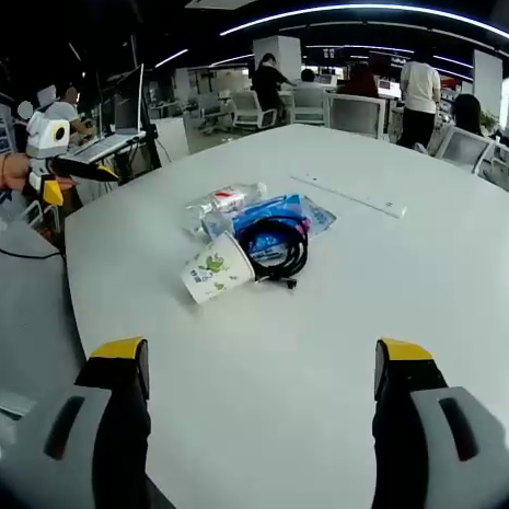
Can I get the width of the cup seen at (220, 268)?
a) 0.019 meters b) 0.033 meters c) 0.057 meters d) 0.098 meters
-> c
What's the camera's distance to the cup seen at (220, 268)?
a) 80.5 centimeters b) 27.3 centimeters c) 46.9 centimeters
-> b
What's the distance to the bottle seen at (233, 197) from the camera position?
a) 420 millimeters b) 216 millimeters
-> a
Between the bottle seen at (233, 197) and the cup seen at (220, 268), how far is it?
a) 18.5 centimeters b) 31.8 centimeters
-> a
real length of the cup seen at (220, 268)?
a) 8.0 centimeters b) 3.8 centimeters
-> a
